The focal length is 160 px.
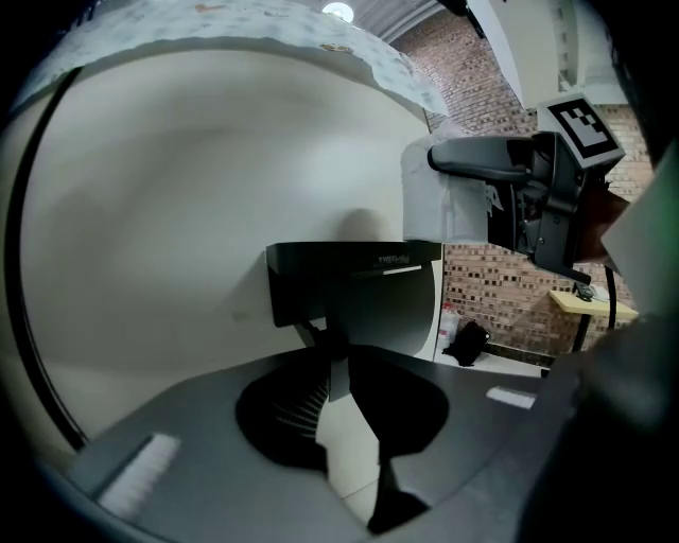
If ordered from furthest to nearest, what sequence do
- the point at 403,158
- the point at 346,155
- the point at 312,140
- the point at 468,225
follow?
the point at 346,155 > the point at 312,140 > the point at 403,158 > the point at 468,225

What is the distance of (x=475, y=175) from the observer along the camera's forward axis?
0.321ft

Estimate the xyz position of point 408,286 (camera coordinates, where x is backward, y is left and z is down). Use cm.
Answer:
(-13.8, -6.2, 1.6)

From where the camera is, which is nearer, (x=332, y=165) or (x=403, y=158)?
(x=403, y=158)

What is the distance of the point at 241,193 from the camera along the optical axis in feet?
0.489

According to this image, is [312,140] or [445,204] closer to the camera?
[445,204]

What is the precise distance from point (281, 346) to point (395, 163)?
35.6cm

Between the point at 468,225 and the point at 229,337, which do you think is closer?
the point at 468,225

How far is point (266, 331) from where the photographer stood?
0.169 metres

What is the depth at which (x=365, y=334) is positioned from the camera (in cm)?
11.9

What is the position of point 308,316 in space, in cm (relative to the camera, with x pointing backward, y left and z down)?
(-18.6, 3.8, 5.6)

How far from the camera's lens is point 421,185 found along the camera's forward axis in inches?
5.01

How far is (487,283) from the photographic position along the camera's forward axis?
59.02 inches

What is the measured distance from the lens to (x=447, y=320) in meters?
1.846

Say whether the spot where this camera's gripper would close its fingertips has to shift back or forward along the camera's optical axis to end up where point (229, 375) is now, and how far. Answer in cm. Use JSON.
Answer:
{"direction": "back", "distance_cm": 5.8}

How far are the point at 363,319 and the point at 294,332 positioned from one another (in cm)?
10.6

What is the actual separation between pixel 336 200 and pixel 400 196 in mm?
141

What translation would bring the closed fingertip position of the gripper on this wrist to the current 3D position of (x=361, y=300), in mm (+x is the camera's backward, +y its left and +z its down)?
(-9, -8, -30)

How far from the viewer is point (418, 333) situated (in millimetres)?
144

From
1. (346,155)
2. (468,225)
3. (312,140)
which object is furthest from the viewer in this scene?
(346,155)

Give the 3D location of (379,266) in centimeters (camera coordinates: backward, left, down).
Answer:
(-12.2, -3.0, -0.2)

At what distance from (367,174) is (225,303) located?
0.266 metres

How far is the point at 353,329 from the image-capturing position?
11.5 cm

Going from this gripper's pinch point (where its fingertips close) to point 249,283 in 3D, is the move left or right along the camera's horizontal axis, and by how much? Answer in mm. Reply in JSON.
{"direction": "left", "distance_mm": 106}

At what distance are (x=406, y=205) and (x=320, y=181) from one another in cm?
11.5

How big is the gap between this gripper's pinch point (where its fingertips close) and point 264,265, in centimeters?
12.2

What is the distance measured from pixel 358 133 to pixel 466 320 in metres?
2.475
